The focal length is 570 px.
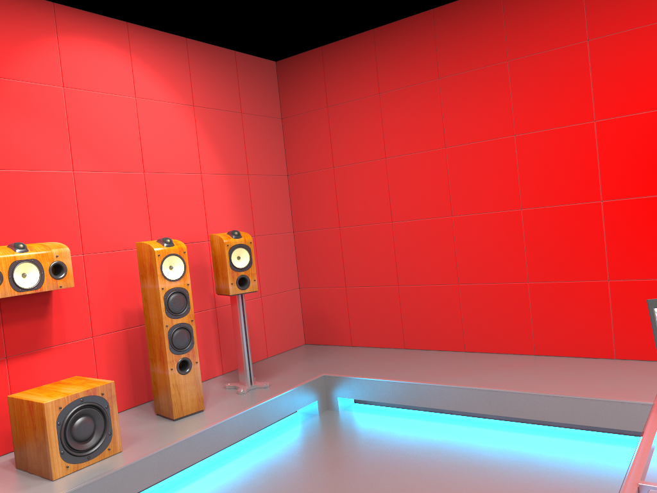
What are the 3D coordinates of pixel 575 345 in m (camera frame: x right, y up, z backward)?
(1.62, -0.65, -3.72)

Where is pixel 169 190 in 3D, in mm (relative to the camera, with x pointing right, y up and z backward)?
(-1105, 386, -3960)

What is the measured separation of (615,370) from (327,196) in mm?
2498

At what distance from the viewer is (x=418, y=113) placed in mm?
4229

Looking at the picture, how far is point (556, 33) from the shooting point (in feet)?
11.9

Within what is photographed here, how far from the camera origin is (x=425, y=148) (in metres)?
4.22

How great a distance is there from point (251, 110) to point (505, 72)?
2.02 meters

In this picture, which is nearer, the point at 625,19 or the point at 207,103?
the point at 625,19

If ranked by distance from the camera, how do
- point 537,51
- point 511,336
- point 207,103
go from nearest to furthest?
1. point 537,51
2. point 511,336
3. point 207,103

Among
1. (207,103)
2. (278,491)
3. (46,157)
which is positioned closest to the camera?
(278,491)

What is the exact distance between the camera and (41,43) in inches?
129

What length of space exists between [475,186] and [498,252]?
1.61 ft

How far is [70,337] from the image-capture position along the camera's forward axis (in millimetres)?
3315

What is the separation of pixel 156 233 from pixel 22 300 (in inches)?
38.4

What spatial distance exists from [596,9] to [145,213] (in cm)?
312

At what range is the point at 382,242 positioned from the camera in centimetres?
451

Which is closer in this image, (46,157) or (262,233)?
(46,157)

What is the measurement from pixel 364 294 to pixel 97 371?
6.93 feet

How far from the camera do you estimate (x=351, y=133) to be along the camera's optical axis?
4.58 metres

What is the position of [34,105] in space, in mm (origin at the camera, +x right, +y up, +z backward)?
(-1669, 799, -3228)

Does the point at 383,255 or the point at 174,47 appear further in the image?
the point at 383,255

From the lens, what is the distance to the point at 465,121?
4.02 meters

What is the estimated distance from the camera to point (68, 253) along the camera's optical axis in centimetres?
309
